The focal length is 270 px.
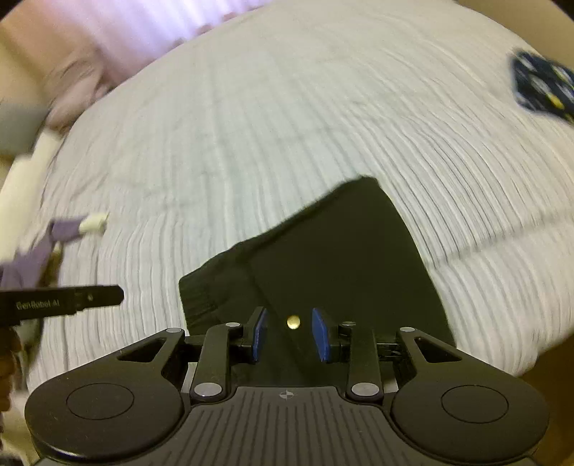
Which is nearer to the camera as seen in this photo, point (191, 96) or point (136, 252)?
point (136, 252)

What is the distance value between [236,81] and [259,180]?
0.368 metres

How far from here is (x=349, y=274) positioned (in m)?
0.303

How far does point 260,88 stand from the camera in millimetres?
554

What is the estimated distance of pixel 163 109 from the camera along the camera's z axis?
2.177 ft

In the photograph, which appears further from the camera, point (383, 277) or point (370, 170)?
point (370, 170)

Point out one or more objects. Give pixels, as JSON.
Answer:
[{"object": "small brass snap", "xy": [293, 322]}]

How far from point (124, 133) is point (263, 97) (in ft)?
1.614

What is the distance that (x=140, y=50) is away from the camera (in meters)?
1.167

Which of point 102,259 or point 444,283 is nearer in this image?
point 444,283

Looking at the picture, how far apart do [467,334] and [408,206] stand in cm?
18.8

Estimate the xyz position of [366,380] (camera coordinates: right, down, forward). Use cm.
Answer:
(2.0, 3.4, 6.2)

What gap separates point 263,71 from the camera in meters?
0.583

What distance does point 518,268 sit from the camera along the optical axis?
0.255m

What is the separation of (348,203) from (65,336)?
24.65 inches

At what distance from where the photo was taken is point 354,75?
1.596 feet

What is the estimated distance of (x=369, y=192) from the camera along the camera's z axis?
1.066 ft

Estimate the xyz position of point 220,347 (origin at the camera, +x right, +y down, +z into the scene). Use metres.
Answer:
(-0.022, 0.031, 0.080)
